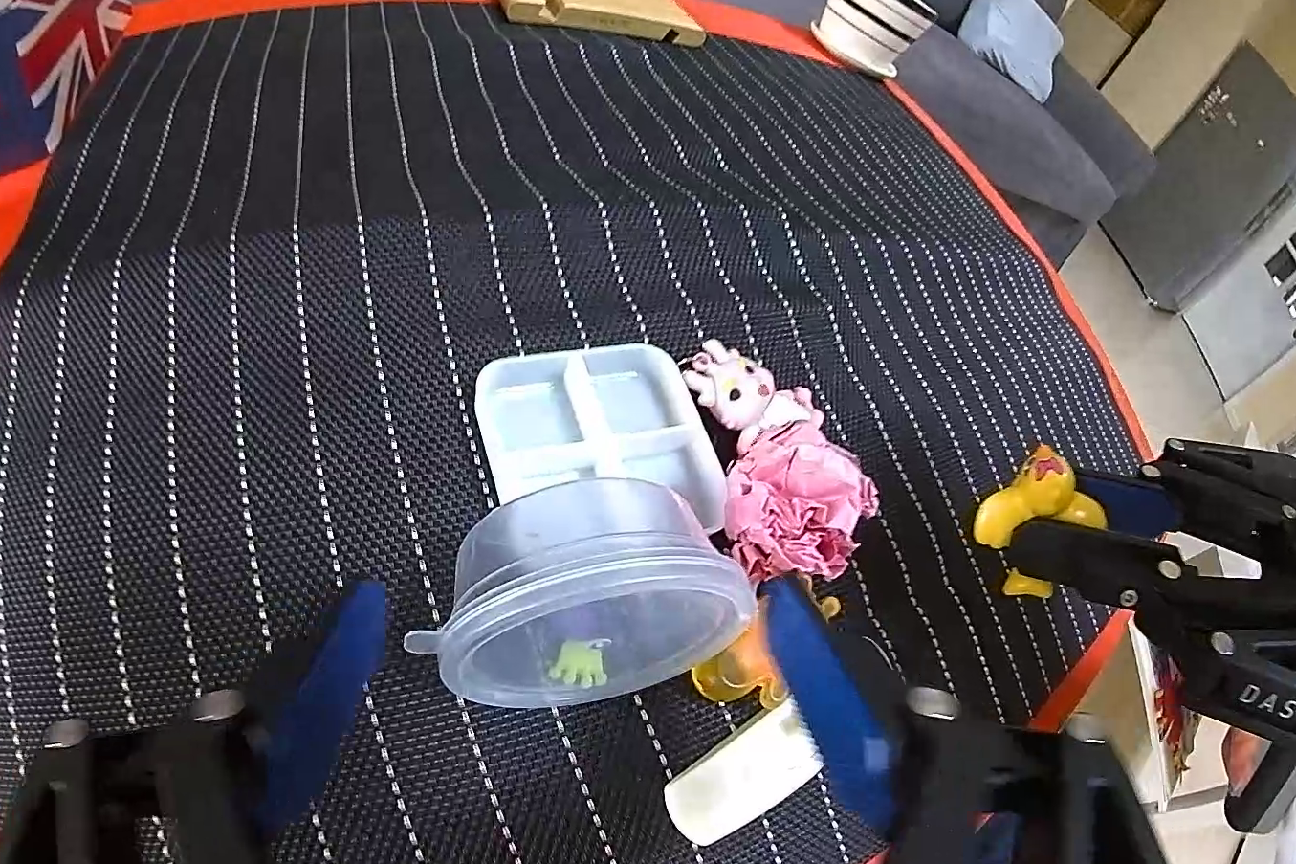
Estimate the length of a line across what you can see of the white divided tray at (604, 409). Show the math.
Physical size ≈ 6.2 cm
Edges: (475, 409), (709, 443)
Size in the image = √((709 - 475)² + (443 - 409)²) = 236 px
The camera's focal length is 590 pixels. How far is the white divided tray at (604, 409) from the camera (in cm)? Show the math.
Distance from the camera = focal length · physical size / size in the image = 590 · 6.2 / 236 = 15.5 cm
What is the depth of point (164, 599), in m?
0.110
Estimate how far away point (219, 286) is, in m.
0.146
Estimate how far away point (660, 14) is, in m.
0.296
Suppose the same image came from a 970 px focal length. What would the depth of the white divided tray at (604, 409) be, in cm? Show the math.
Distance from the camera = focal length · physical size / size in the image = 970 · 6.2 / 236 = 25.5 cm
